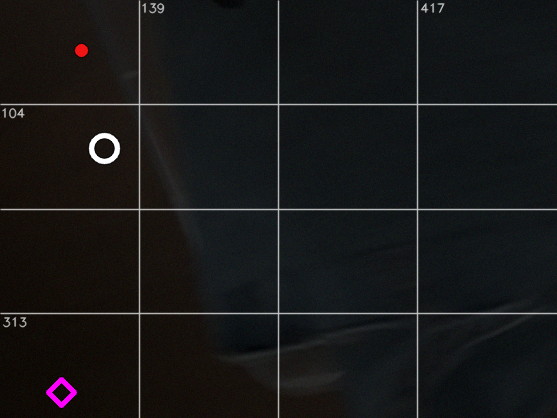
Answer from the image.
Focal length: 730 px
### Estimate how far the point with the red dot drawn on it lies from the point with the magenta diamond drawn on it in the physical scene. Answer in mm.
about 297 mm

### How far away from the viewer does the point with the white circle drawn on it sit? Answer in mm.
about 520 mm

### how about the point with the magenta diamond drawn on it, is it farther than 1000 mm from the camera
no

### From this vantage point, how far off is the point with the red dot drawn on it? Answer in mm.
about 504 mm

